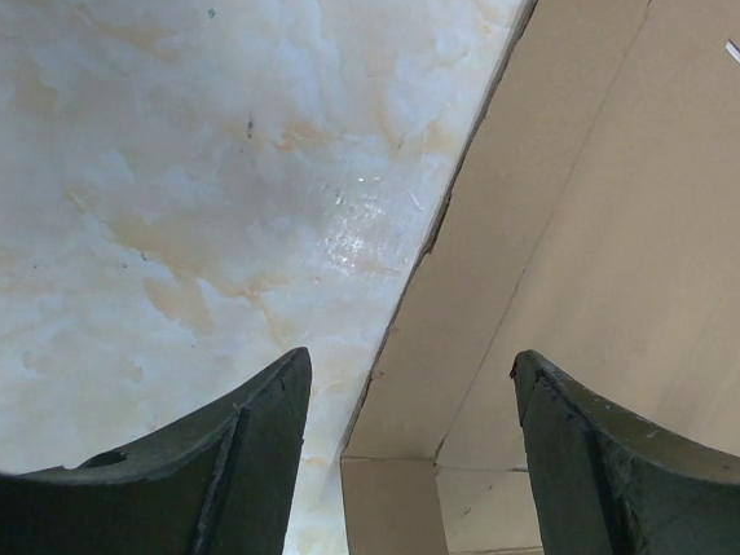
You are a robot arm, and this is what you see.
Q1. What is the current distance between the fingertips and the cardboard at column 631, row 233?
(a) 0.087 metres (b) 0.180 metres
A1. b

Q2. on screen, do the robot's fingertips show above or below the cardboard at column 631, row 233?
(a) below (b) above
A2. a

